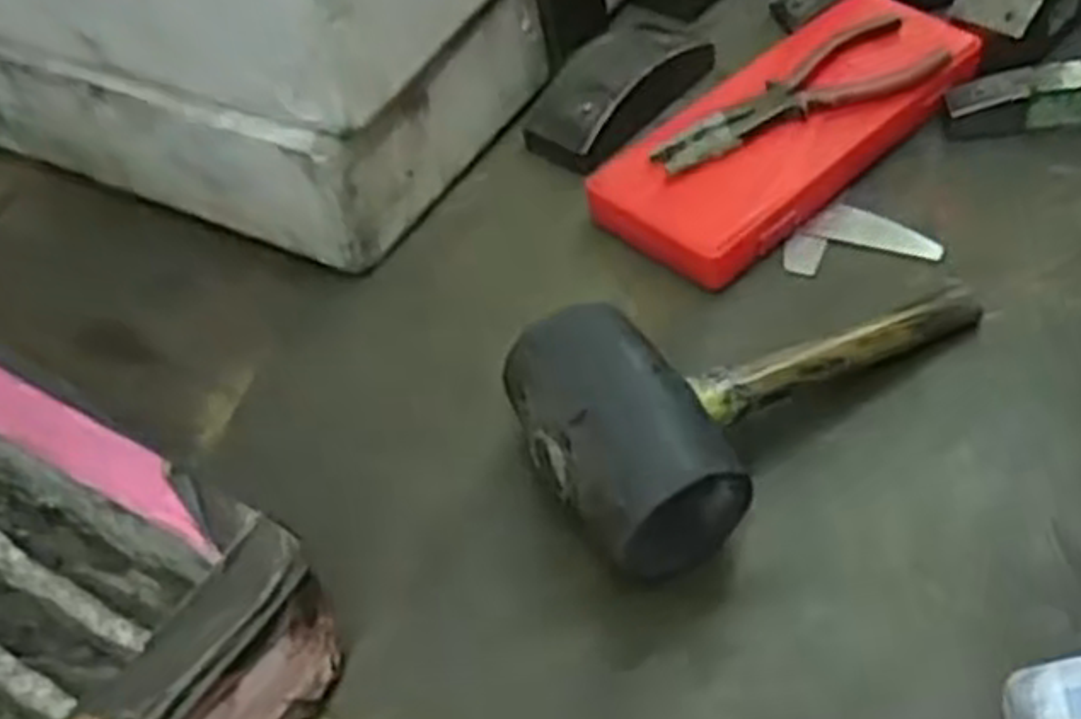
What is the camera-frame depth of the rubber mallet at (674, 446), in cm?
55.8
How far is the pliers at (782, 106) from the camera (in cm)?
68.4
